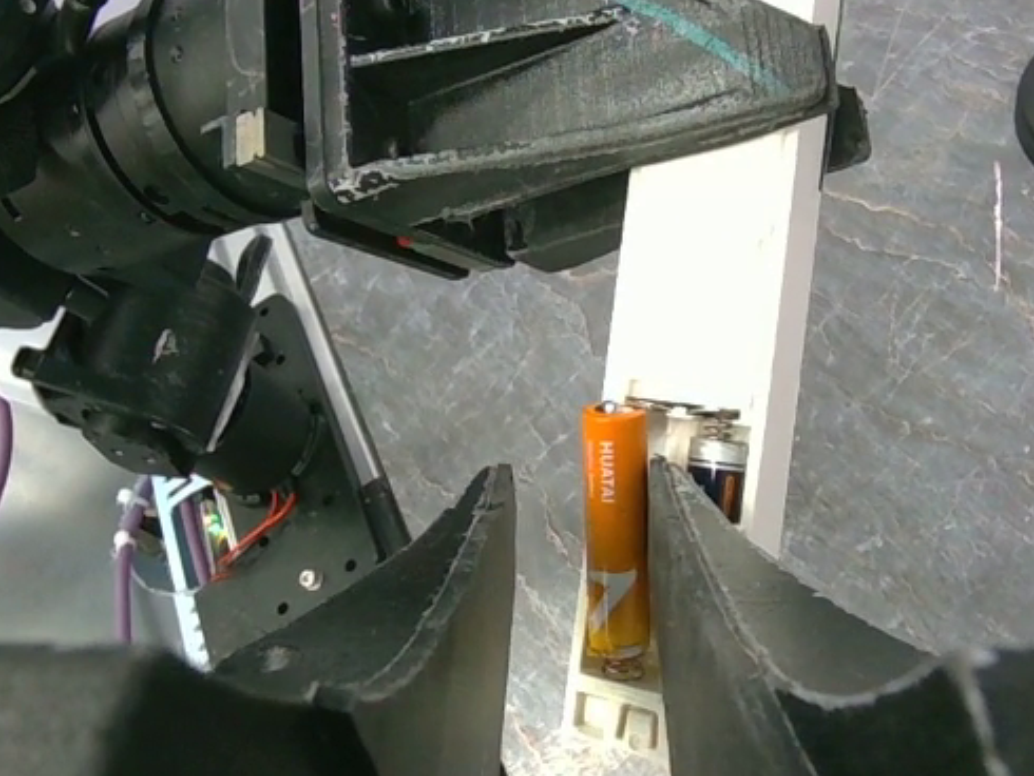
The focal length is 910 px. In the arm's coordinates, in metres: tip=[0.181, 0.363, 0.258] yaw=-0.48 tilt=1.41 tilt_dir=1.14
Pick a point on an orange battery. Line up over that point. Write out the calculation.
Orange battery: pixel (613, 536)
Spot straight below the gripper: (585, 486)
Gap right in the image ≈ 0.004 m
Gap up in the image ≈ -0.007 m
Image right, in the arm's axes = (cos(yaw), sin(yaw)) = (cos(-0.48), sin(-0.48)) = (0.887, -0.462)
Image up, in the arm's axes = (-sin(yaw), cos(yaw)) = (0.462, 0.887)
Move = gap right × image right + gap up × image up = 0.004 × (0.887, -0.462) + (-0.007) × (0.462, 0.887) = (0.000, -0.008) m
Goal = tip + move = (0.181, 0.363) + (0.000, -0.008) = (0.181, 0.355) m
Length of the move = √(0.000² + (-0.008)²) = 0.008 m
Lined up already (within 0.02 m)? 0.008 < 0.02, so yes
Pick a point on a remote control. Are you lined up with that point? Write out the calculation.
Remote control: pixel (735, 226)
Spot straight below the gripper: (585, 486)
Gap right in the image ≈ 0.031 m
Gap up in the image ≈ 0.036 m
Image right, in the arm's axes = (cos(yaw), sin(yaw)) = (cos(-0.48), sin(-0.48)) = (0.887, -0.462)
Image up, in the arm's axes = (-sin(yaw), cos(yaw)) = (0.462, 0.887)
Move = gap right × image right + gap up × image up = 0.031 × (0.887, -0.462) + 0.036 × (0.462, 0.887) = (0.044, 0.018) m
Goal = tip + move = (0.181, 0.363) + (0.044, 0.018) = (0.225, 0.381) m
Length of the move = √(0.044² + 0.018²) = 0.048 m
Lined up (within 0.02 m)? 0.048 ≥ 0.02, so no
